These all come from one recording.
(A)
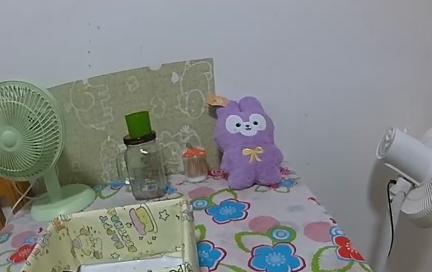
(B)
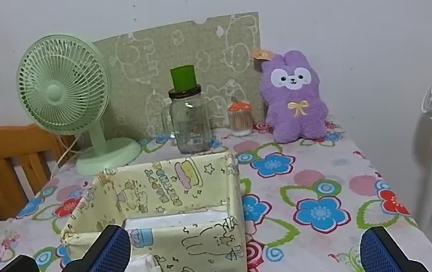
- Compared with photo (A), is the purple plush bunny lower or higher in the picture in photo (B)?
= higher
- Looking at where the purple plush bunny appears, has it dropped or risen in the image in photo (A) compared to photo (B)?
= dropped
